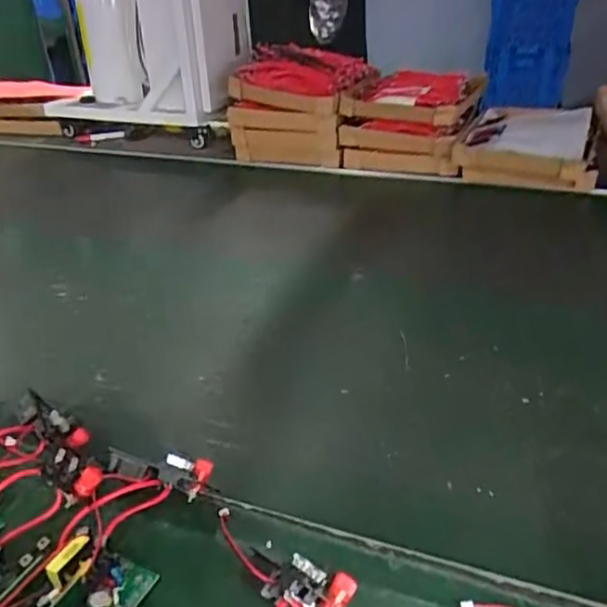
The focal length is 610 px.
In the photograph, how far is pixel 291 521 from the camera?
51.1 cm

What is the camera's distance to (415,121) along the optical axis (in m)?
1.05

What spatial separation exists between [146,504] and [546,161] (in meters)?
0.82

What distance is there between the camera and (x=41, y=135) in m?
1.51

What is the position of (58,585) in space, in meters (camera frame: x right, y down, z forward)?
(-0.176, 0.203, 0.440)

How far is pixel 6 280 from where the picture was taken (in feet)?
3.25

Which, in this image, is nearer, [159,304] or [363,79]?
[159,304]

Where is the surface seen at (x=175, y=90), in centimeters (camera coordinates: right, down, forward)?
(-25.7, -42.8, 123.1)

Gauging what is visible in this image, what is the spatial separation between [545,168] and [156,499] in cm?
80.9

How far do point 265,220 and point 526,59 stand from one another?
5.904ft

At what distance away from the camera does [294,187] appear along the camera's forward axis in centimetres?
115.0

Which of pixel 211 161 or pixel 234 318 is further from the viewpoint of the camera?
pixel 211 161

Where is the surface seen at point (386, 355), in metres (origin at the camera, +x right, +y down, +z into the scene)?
(0.098, 0.062, 0.725)

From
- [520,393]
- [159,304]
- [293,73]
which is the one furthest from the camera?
[293,73]

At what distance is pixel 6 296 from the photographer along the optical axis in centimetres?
98.6

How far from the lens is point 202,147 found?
4.263 feet

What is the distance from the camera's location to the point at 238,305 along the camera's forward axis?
1.01 meters

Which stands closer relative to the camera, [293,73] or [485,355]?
[485,355]

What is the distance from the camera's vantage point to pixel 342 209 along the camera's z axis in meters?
1.01

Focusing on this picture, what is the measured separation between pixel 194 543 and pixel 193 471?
0.06 m

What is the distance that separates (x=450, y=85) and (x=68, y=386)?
0.88 metres

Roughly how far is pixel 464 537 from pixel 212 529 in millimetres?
211

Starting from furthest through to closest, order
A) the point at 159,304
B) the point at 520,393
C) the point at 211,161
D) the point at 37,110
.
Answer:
the point at 37,110, the point at 211,161, the point at 159,304, the point at 520,393
